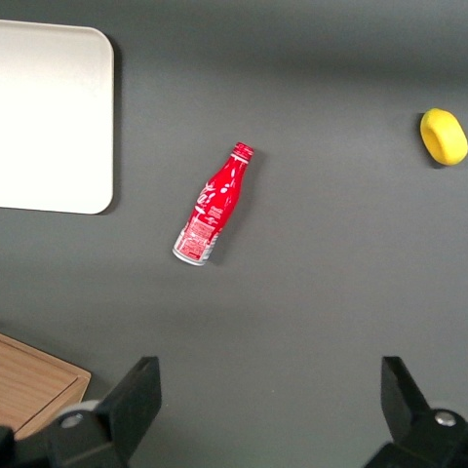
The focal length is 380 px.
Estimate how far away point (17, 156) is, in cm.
56.3
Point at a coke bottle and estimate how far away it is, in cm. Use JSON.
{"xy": [212, 207], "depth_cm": 52.8}
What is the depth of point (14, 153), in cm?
56.2
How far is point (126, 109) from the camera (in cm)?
55.4
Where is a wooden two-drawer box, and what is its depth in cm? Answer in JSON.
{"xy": [13, 381], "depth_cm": 52.0}
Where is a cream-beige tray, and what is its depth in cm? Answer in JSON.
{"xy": [43, 117], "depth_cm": 55.5}
